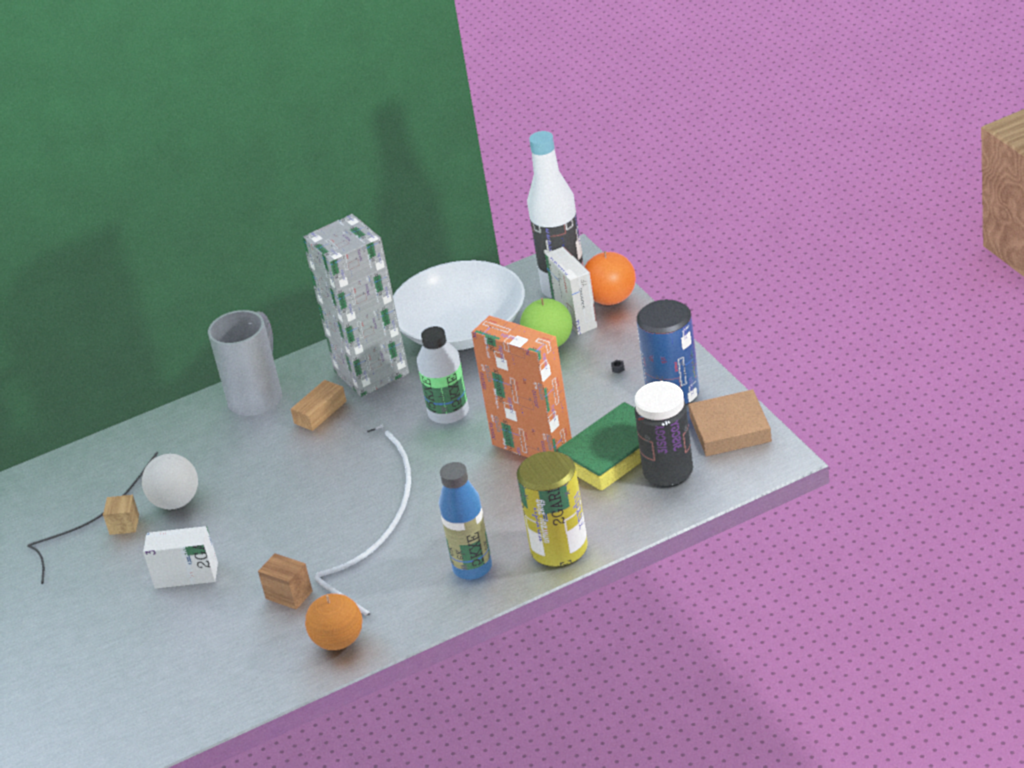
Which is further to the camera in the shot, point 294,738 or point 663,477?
point 294,738

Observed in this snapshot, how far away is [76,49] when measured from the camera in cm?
301.6

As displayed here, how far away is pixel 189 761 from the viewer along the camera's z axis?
2430 mm

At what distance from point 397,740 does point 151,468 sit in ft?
2.575

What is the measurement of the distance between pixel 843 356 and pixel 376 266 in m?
1.326

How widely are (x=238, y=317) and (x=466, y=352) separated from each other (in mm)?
294

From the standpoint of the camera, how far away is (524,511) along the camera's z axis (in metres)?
2.550

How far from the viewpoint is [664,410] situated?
2591 millimetres

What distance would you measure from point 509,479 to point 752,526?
3.157ft

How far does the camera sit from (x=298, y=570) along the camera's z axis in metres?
2.571

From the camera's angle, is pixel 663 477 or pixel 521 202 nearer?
pixel 663 477

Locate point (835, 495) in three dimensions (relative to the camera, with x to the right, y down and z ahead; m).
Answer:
(0.513, 0.177, 3.619)

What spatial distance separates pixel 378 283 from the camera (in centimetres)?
280.7

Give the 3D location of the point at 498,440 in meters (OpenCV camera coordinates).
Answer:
(-0.016, 0.068, 2.754)

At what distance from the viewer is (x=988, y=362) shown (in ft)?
12.559

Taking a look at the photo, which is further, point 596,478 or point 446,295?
point 446,295

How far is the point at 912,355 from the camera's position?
12.700 feet
